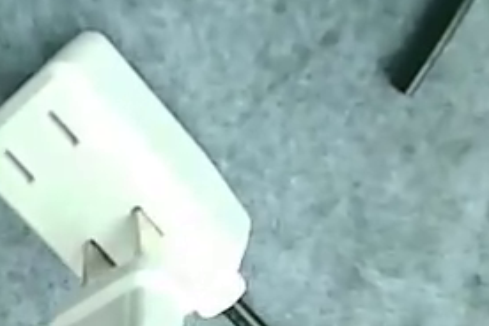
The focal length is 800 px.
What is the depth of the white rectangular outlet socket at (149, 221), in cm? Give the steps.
Physical size ≈ 5.4 cm
Endpoints: (23, 85), (228, 306)
Size in pixels = √((228 − 23)² + (306 − 85)²) = 301 px
Depth = focal length × physical size / size in pixels = 800 × 5.4 / 301 = 14.4 cm
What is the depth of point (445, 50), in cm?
13.4
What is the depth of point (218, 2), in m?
0.14
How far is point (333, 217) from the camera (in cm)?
15.2
